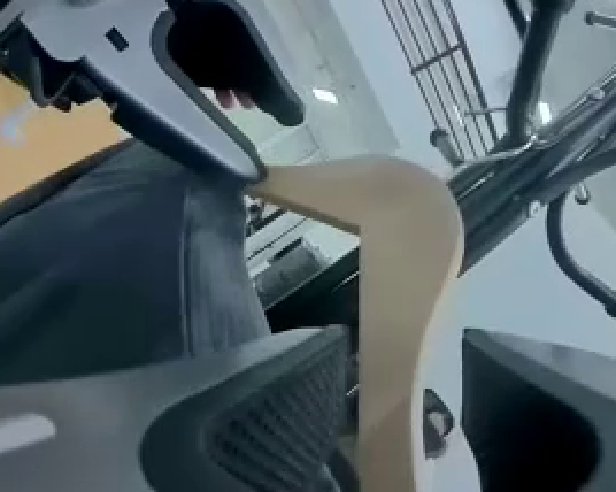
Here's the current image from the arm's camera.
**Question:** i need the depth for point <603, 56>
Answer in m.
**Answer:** 3.06

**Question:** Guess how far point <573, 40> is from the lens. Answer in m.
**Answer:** 3.16

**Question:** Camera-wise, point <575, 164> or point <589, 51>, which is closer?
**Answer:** point <575, 164>

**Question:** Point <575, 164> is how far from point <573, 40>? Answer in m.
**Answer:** 5.17

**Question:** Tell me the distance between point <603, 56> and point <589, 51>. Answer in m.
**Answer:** 0.22

